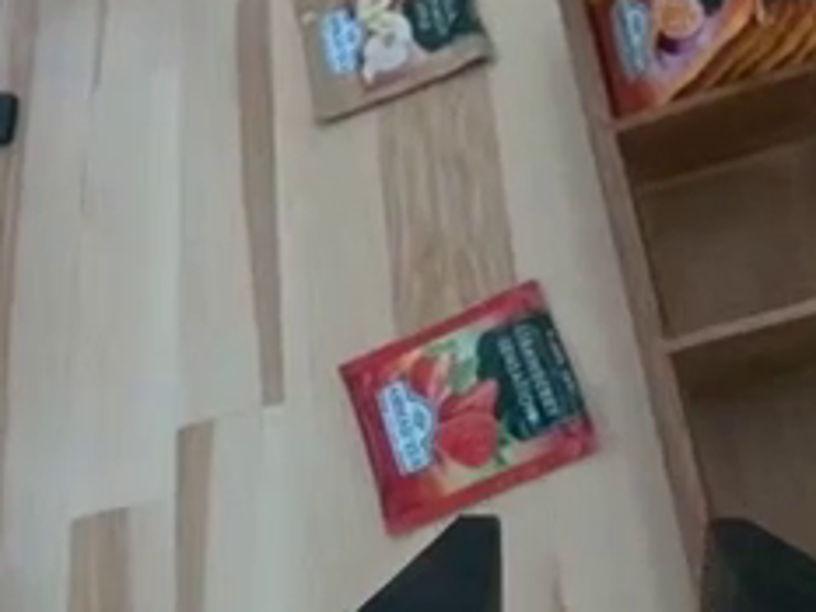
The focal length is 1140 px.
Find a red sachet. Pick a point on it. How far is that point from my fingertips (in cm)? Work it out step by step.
Where the fingertips would meet: at (603, 553), depth ~ 10.9 cm
Red sachet: at (464, 393), depth ~ 38.0 cm
Ahead = object depth - fingertip depth = 38.0 - 10.9 = 27.1 cm
Right of the fingertips ~ -2.0 cm
Down from the fingertips ~ -0.7 cm
Distance = sqrt(ahead**2 + right**2 + down**2) = sqrt(27.1**2 + (-2.0)**2 + (-0.7)**2) = 27.2 cm
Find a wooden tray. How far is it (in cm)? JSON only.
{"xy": [789, 386], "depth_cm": 34.0}
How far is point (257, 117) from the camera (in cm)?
46.3
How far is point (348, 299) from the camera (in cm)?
41.4
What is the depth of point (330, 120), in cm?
44.9
